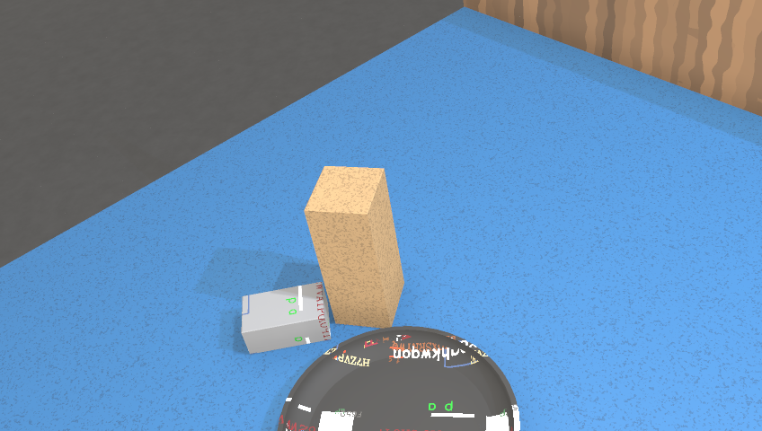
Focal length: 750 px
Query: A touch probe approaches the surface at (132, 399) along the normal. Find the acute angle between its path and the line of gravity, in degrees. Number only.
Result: 0
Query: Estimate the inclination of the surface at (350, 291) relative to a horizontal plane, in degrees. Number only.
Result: 90
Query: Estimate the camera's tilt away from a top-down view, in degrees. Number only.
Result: 49
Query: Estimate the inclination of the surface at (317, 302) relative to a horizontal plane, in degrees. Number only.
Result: 1
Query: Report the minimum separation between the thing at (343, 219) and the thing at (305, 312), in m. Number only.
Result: 0.006
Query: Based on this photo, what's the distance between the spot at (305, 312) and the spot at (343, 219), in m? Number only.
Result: 0.121
